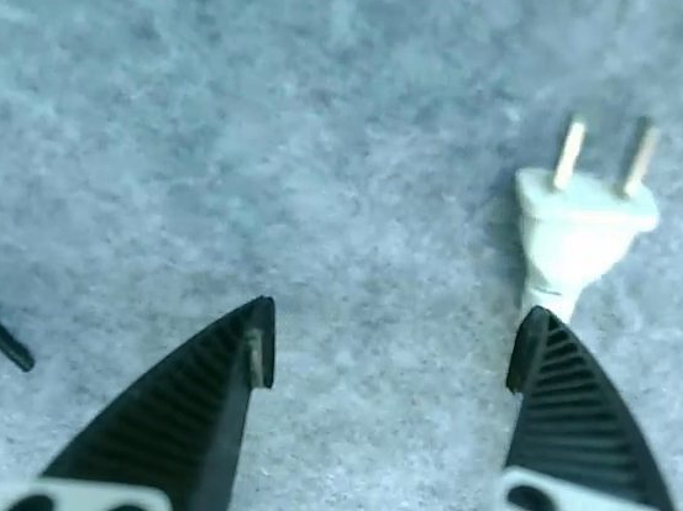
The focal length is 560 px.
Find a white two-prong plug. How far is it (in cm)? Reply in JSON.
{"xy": [582, 227], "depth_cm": 11.0}
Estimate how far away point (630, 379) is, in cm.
13.8
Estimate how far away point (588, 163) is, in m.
0.108
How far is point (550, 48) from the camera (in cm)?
9.7
